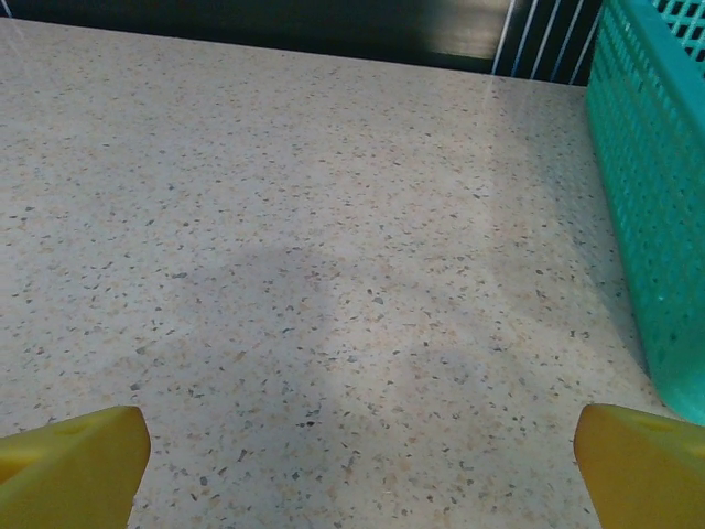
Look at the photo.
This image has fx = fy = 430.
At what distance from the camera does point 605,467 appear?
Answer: Point 605,467 lies at roughly 84 mm from the camera.
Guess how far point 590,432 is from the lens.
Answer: The distance from the camera to point 590,432 comes out to 88 mm.
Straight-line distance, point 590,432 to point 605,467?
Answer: From point 590,432 to point 605,467 it is 7 mm.
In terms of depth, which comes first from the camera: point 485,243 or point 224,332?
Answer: Of the two, point 485,243 and point 224,332, the one nearest the camera is point 224,332.
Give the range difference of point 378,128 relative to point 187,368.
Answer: Point 378,128 is farther from the camera than point 187,368 by 137 mm.
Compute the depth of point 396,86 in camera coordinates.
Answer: Along the camera's viewing axis, point 396,86 is 367 mm out.
